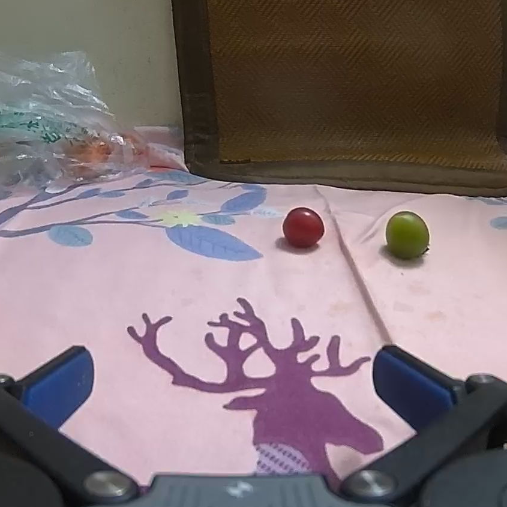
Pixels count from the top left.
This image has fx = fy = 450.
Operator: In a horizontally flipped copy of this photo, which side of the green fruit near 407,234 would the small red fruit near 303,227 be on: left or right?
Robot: right
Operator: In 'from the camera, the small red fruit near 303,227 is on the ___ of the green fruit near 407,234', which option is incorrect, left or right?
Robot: right
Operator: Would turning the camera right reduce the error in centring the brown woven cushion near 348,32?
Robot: yes
